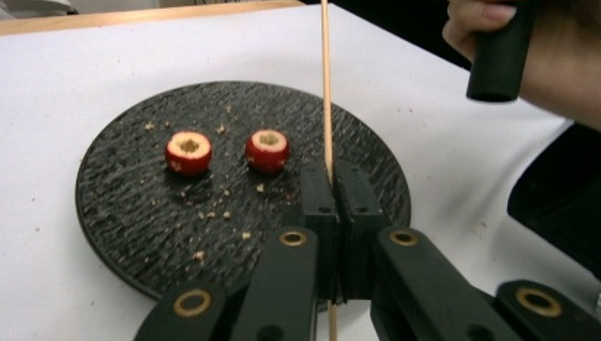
From the camera's viewpoint, the farther of the spot at (x=43, y=212) and the spot at (x=364, y=63) is the spot at (x=364, y=63).
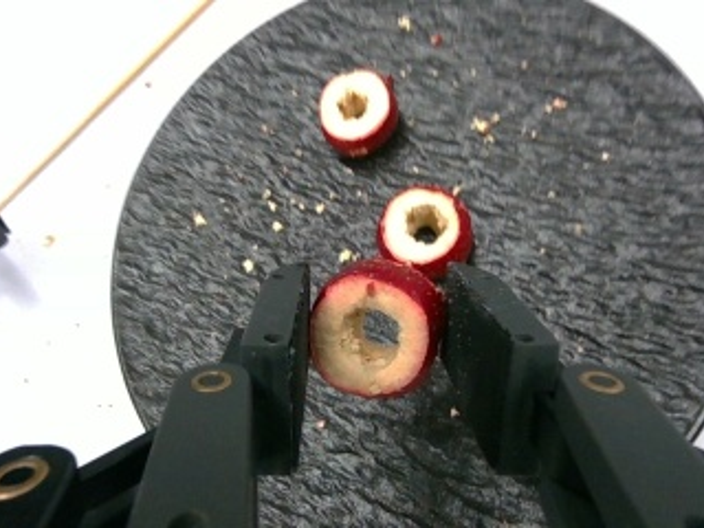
From the camera's viewpoint, the farther of the spot at (x=482, y=45) and the spot at (x=608, y=185) is the spot at (x=482, y=45).
